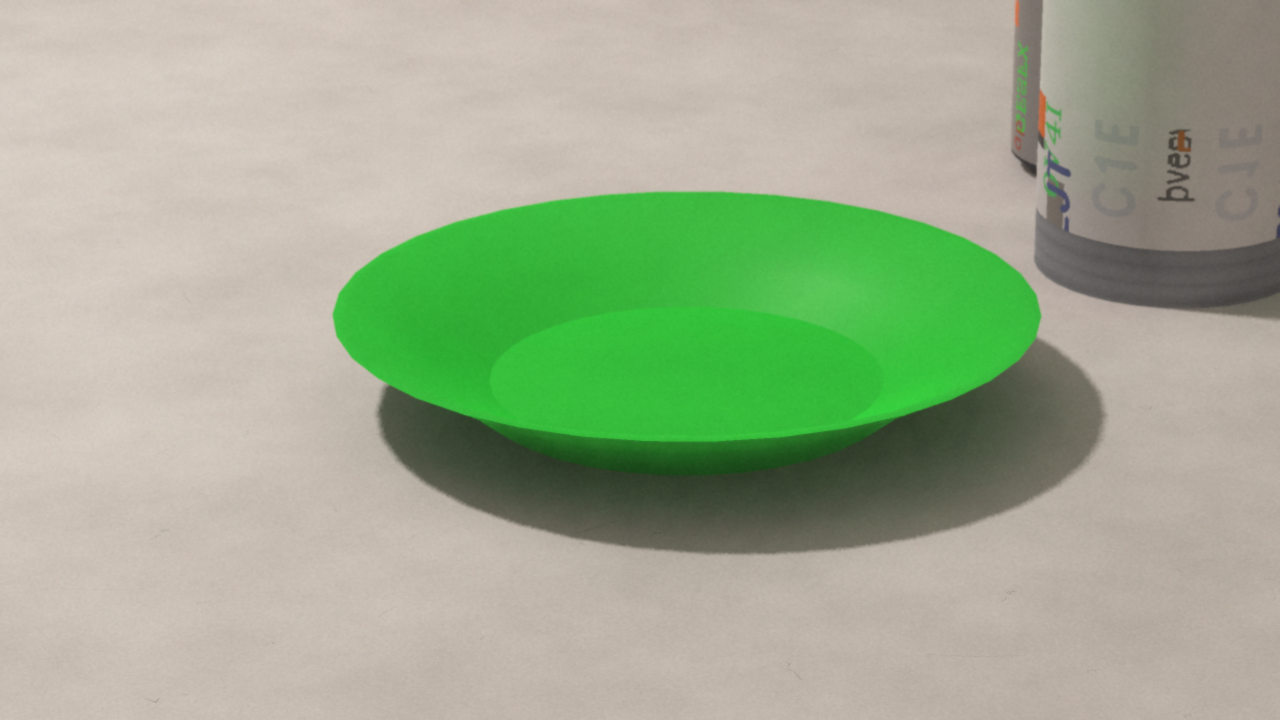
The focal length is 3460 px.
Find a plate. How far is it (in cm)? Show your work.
Position in the image: (686, 325)
Endpoints: (336, 333), (1036, 333)
Size in the image = 1036 - 336 = 700 px
Real size ~ 15.7 cm
Distance = focal length * real size / size in the image = 3460 * 15.7 / 700 = 77.6 cm
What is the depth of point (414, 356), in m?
0.787
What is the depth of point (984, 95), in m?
1.014
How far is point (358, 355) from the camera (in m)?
0.764
